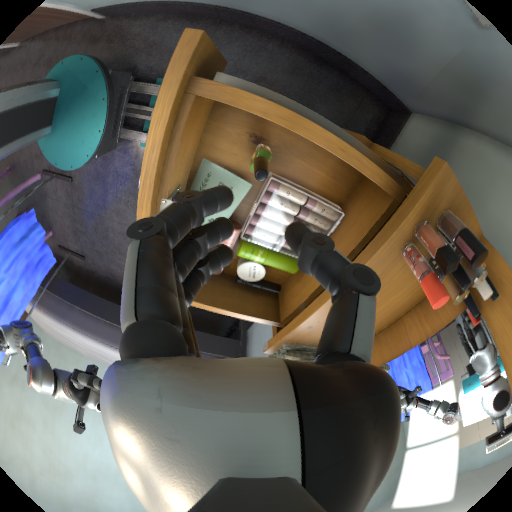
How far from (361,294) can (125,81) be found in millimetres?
845

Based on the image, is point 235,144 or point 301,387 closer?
point 301,387

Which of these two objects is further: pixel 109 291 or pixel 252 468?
pixel 109 291

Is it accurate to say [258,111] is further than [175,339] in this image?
Yes

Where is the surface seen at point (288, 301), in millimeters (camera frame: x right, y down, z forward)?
(56, 79, 337)

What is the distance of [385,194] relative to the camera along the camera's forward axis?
0.189 meters

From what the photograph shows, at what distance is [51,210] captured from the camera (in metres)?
0.806

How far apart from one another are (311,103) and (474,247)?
2.367 ft

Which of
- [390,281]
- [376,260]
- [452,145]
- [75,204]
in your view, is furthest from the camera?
[75,204]

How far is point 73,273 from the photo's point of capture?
3.990 feet

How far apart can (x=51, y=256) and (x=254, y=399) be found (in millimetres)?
1514

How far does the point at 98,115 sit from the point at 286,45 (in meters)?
0.657

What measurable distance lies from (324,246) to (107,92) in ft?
2.265

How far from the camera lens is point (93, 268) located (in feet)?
3.809

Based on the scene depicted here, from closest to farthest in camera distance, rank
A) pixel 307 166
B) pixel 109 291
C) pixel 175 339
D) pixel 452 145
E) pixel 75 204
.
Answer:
pixel 175 339, pixel 307 166, pixel 452 145, pixel 75 204, pixel 109 291

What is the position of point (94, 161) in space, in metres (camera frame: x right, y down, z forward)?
(-0.780, -0.456, 0.664)

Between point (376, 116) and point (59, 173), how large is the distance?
1.587 metres

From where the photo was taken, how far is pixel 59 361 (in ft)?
3.628

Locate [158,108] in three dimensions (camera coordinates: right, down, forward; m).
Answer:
(-0.075, -0.113, 0.111)

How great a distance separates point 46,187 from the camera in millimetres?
695

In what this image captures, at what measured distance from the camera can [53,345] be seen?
3.809ft

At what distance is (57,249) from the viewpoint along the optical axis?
1.034 metres

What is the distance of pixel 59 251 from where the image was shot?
1.048m
